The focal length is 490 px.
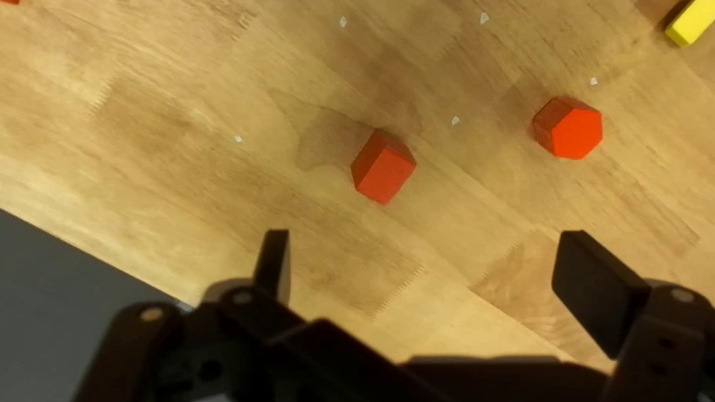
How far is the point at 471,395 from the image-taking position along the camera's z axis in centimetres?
8.7

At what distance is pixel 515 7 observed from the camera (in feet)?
1.08

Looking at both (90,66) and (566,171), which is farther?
(566,171)

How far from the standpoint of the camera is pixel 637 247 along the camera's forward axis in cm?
42.1

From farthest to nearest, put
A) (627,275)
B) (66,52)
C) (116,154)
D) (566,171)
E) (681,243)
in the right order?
(681,243) > (566,171) > (116,154) > (66,52) > (627,275)

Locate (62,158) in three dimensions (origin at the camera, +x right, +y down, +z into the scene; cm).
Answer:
(-20.6, -3.0, 33.7)

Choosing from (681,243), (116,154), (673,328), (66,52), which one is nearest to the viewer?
(673,328)

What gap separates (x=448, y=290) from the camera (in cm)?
41.9

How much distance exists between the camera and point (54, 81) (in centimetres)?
31.6

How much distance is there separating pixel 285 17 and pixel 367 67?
6.2 centimetres

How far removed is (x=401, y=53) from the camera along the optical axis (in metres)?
0.33

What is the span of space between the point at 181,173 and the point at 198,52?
0.09 m

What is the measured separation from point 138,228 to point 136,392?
31.1cm

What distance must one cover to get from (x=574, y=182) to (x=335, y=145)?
0.19 metres

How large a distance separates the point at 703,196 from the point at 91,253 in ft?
1.59

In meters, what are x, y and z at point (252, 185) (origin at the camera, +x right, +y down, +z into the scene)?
(-0.077, -0.011, 0.361)

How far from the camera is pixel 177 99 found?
0.33 m

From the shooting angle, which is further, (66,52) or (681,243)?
(681,243)

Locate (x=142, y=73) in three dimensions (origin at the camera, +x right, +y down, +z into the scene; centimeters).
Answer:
(-14.1, -8.4, 32.0)

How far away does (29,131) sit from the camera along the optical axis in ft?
1.07

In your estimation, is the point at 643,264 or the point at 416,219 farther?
the point at 643,264

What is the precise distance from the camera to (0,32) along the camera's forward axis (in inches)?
11.84

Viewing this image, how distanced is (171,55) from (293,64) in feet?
0.26
